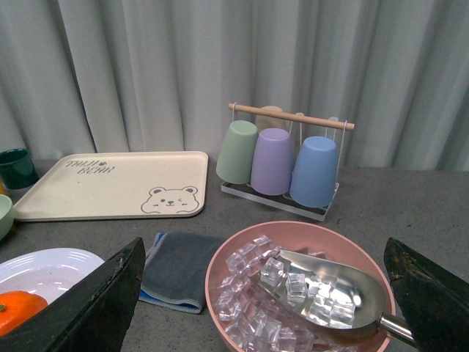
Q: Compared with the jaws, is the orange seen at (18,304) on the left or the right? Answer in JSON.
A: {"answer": "left"}
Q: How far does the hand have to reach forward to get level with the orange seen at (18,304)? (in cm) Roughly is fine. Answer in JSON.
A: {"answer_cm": 14}
